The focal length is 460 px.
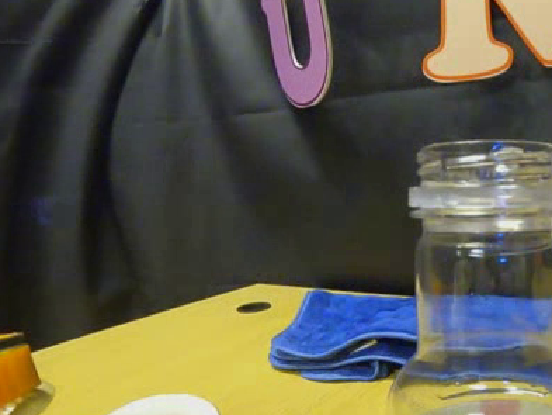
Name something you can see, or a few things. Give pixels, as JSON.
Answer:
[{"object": "lid", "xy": [16, 408]}]

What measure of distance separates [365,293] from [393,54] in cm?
42.3

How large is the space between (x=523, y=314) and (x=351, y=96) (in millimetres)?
620

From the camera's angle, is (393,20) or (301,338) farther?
(393,20)

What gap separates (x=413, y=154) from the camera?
0.598 meters

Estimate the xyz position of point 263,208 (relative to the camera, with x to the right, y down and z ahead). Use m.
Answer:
(-0.023, 0.002, 0.822)

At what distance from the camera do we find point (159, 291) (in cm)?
91.6

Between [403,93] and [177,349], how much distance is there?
1.610ft

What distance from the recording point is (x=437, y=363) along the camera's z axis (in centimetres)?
9.6

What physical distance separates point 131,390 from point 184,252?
1.615 ft

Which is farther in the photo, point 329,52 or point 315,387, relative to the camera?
point 329,52

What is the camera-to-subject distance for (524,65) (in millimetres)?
474

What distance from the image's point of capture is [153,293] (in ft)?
3.001

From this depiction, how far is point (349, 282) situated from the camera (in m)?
0.720

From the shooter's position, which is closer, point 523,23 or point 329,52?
point 523,23

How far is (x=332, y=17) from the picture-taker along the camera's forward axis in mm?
682

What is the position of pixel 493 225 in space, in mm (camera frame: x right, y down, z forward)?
(47, 4, 88)

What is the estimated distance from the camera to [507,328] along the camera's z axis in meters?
0.086
